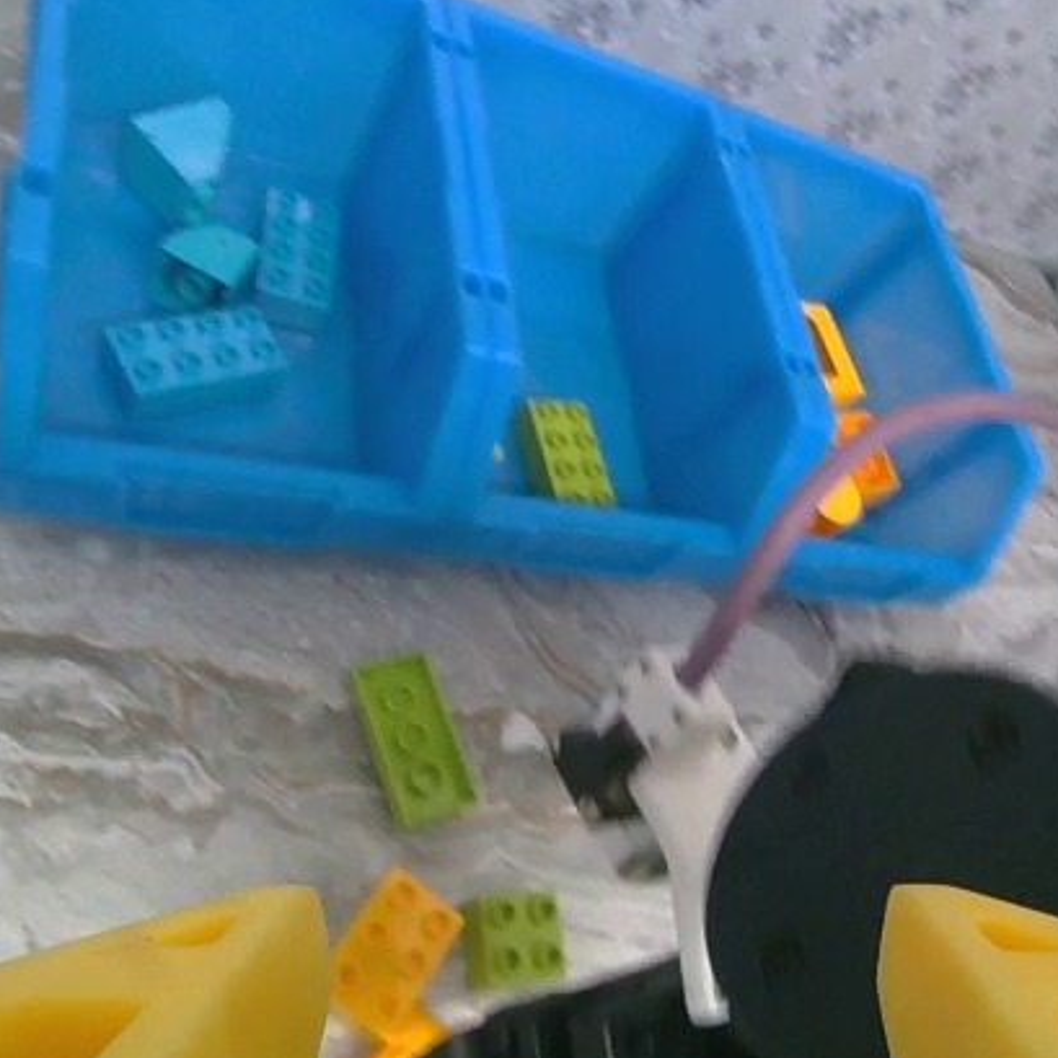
Query: From the camera's angle, does the small lime green brick at x=510, y=932 head right if it's pushed at the small blue rectangular brick at x=190, y=363?
Result: No
Query: Is the small lime green brick at x=510, y=932 the wrong answer to 'which is more to the left in this image, the small lime green brick at x=510, y=932 or the small blue rectangular brick at x=190, y=363?'
Result: Yes
